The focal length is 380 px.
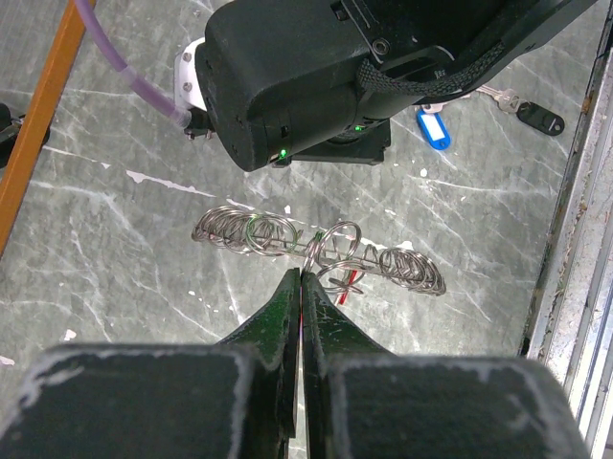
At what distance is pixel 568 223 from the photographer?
367mm

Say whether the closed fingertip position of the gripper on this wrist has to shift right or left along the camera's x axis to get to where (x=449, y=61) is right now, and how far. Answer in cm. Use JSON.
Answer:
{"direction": "right", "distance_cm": 5.7}

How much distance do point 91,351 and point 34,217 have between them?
1.486ft

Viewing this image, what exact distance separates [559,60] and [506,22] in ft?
1.083

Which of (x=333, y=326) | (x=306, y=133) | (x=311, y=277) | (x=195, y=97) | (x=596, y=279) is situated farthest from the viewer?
(x=596, y=279)

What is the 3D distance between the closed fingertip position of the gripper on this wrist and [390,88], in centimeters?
8.2

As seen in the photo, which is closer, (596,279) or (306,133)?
(306,133)

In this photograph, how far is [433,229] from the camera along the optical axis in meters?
0.373

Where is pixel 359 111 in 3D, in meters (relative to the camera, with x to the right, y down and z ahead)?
(0.025, -0.055, 0.171)

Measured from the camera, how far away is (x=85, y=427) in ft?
0.098

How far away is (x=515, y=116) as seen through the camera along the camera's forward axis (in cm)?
37.8

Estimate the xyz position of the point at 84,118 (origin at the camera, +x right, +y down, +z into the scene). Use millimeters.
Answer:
(-239, -124, 402)

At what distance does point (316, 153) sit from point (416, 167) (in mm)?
153

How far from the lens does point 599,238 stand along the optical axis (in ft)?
1.196

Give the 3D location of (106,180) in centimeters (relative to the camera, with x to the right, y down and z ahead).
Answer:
(-21.1, -5.5, 39.6)

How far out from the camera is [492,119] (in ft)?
1.241

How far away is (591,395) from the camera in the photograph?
1.159ft

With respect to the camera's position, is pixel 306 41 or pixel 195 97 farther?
pixel 195 97

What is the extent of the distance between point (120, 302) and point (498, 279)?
0.382m

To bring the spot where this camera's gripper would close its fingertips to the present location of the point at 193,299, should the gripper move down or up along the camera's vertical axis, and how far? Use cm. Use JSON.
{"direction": "down", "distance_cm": 5.0}

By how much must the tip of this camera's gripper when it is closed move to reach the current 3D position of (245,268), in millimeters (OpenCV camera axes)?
(-62, 18, 231)

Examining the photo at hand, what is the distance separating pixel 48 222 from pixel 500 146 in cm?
47.7

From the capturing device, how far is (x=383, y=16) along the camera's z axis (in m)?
0.141

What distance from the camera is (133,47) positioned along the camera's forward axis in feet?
1.331

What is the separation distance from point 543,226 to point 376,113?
281 mm

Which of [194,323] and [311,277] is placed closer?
[311,277]

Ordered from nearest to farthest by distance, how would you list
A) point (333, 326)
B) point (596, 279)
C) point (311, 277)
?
point (333, 326) → point (311, 277) → point (596, 279)
